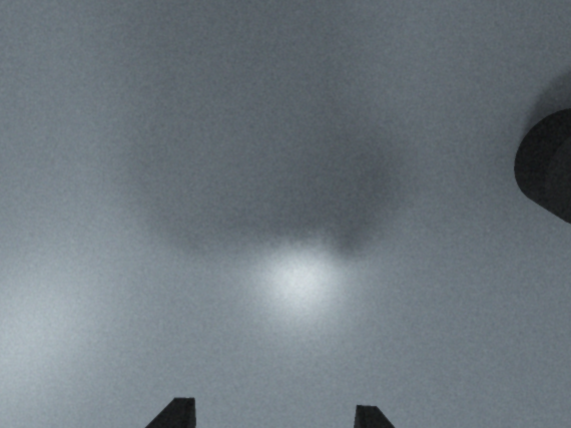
What's the camera's distance to the surface at (397, 275)?
(A) 190mm
(B) 115mm
Answer: A
At what distance from the camera does the cap at (560, 165) appear?
(A) 151mm
(B) 88mm
(C) 52mm
Answer: A
Work out how far the surface at (116, 153) is from the camera's viewpoint.
(A) 264mm
(B) 172mm
Answer: B
Tell me if the surface at (226, 58) is nearer to the camera than 80mm.
(A) No
(B) Yes
Answer: A
Tell me how far into the scene the surface at (58, 294) sits, measured from the camera.
(A) 302mm
(B) 193mm
Answer: B
Need depth of the surface at (38, 206) from the camera.
(A) 257mm
(B) 524mm
(C) 367mm
(D) 179mm
Answer: D
So how far away from us is the surface at (363, 6) in this picture?
(A) 236mm
(B) 155mm
Answer: B
